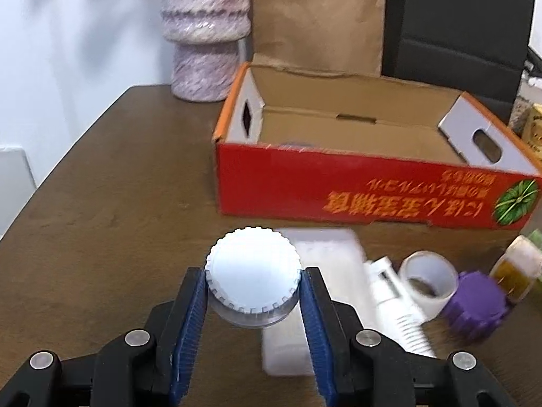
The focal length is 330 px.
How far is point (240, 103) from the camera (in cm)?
32.1
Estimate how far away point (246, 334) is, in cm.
18.6
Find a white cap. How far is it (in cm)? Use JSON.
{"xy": [252, 267], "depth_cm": 12.0}
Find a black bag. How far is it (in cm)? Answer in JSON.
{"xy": [459, 5], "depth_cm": 35.2}
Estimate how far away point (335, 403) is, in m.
0.059
